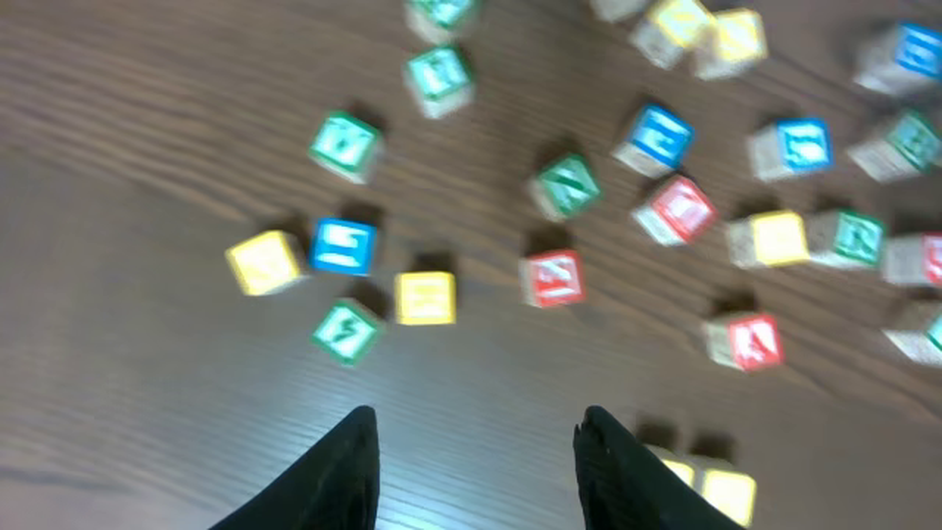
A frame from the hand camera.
Measured against the blue-faced cube seen at column 345, row 237, the yellow block seen at column 776, row 227 falls to the right in the image.
To reach the yellow cube seen at column 423, row 287, the yellow block seen at column 776, row 227 would have to move horizontally in the image, toward the left.
